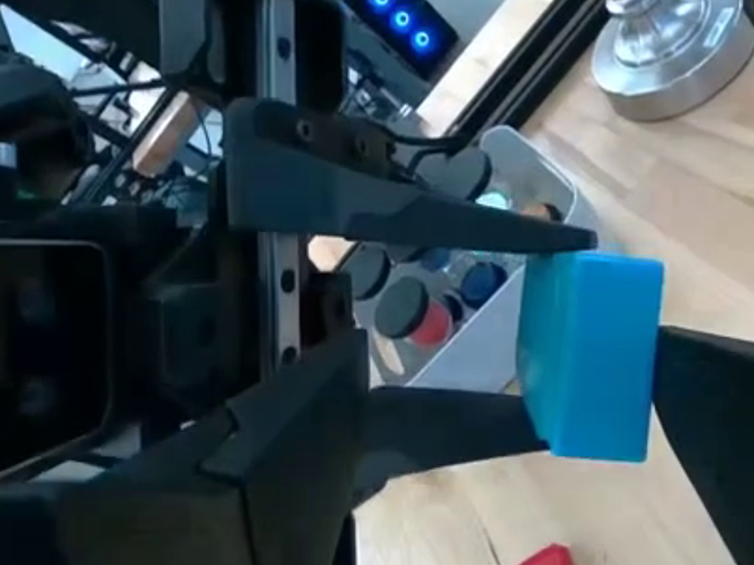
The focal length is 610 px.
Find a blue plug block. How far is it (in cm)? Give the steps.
Position in the image: (592, 290)
Edge pixels: (577, 457), (595, 252)
Size in the image = √((595 - 577)² + (457 - 252)²) = 206 px
Physical size ≈ 3.5 cm
Depth = focal length · physical size / size in the image = 610 · 3.5 / 206 = 10.4 cm
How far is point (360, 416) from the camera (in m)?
0.099
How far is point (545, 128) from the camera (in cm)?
57.4
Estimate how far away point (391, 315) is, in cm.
42.8
